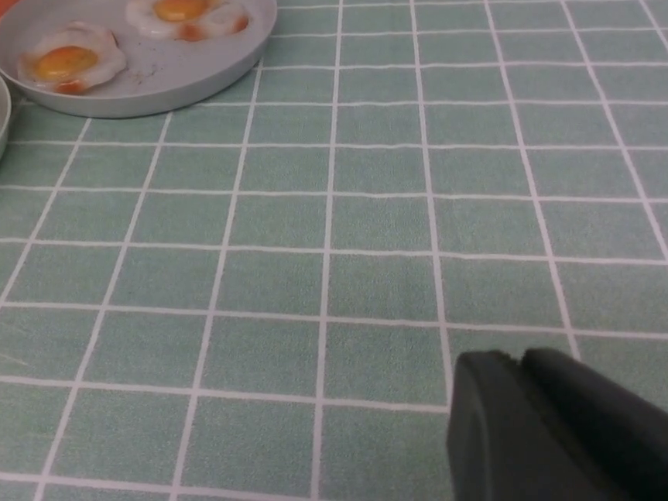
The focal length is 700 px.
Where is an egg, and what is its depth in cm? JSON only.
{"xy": [190, 14], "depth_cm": 48.2}
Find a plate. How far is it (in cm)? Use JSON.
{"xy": [179, 70], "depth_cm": 44.2}
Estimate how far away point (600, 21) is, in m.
0.439
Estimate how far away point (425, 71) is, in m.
0.418
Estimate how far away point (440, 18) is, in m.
0.461
